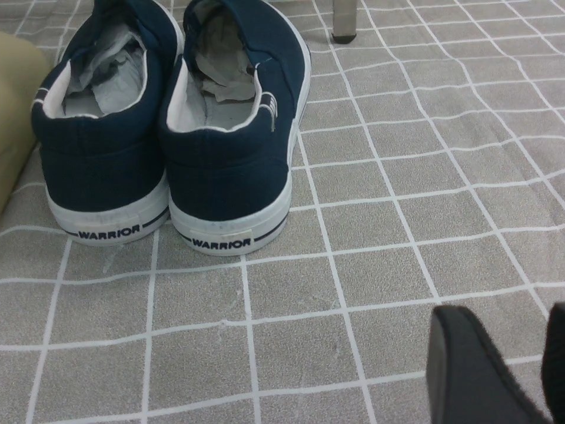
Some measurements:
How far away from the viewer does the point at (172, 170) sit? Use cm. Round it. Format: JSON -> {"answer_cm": 28}
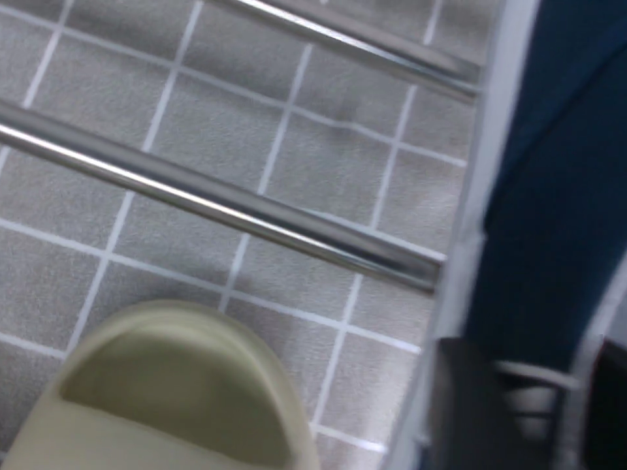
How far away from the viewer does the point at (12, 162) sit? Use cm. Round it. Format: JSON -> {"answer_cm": 22}
